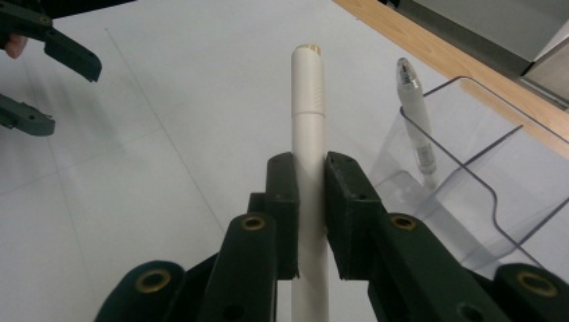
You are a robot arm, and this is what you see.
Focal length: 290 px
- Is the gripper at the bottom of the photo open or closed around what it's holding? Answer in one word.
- Closed
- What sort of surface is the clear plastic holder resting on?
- It rests on a white tabletop with a wood-coloured edge.
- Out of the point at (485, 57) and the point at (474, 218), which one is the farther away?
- the point at (485, 57)
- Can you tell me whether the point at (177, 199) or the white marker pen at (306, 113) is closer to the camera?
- the white marker pen at (306, 113)
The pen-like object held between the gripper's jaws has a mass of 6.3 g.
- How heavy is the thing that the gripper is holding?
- 6.3 g
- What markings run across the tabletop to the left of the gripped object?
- Thin, faint straight lines
